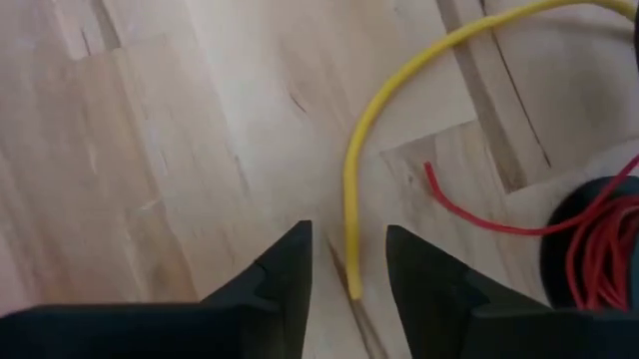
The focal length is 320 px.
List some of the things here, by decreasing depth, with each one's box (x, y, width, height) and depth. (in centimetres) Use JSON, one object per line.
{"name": "black wire spool", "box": [540, 177, 99, 132], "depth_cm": 12.0}
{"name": "yellow wire", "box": [343, 0, 293, 300], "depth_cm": 11.7}
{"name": "red wire", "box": [424, 155, 215, 155], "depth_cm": 11.5}

